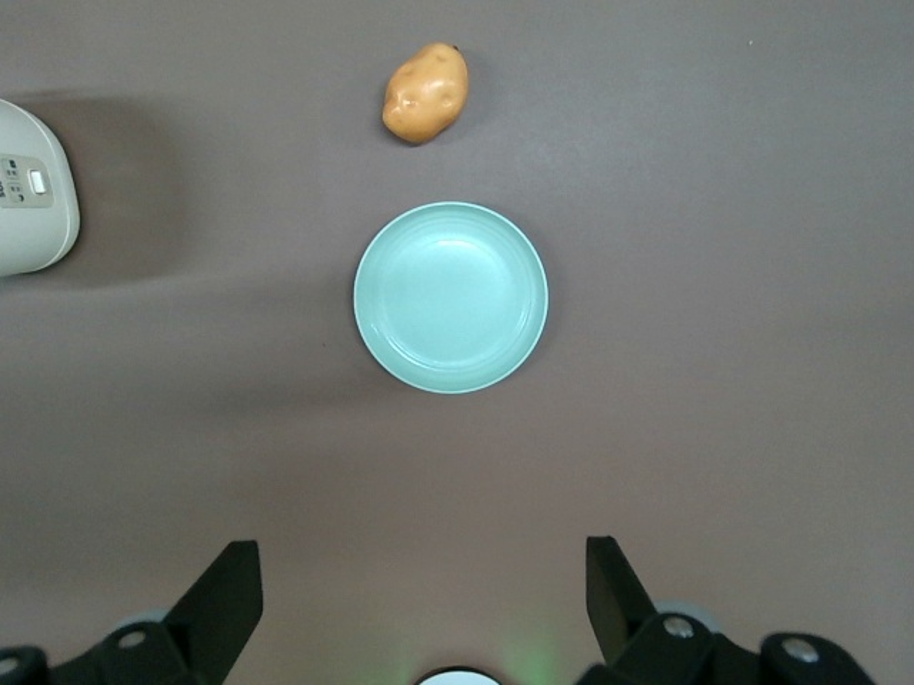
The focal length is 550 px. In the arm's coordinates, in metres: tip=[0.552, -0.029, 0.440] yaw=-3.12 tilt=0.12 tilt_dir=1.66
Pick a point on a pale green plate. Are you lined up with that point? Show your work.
Pale green plate: at (452, 293)
Where the gripper would land: (451, 293)
Offset right in the picture ≈ 0.000 m
Offset up in the picture ≈ 0.000 m
Picture right, in the arm's axes = (cos(yaw), sin(yaw)) = (cos(-3.12), sin(-3.12)) = (-1.000, -0.022)
Picture up, in the arm's axes = (-sin(yaw), cos(yaw)) = (0.022, -1.000)
Move = offset right × picture right + offset up × picture up = 0.000 × (-1.000, -0.022) + 0.000 × (0.022, -1.000) = (0.000, 0.000) m
New position = tip + move = (0.552, -0.029) + (0.000, 0.000) = (0.552, -0.029) m
Length of the move = √(0.000² + 0.000²) = 0.000 m
Lined up (within 0.02 m)? 0.000 < 0.02, so yes
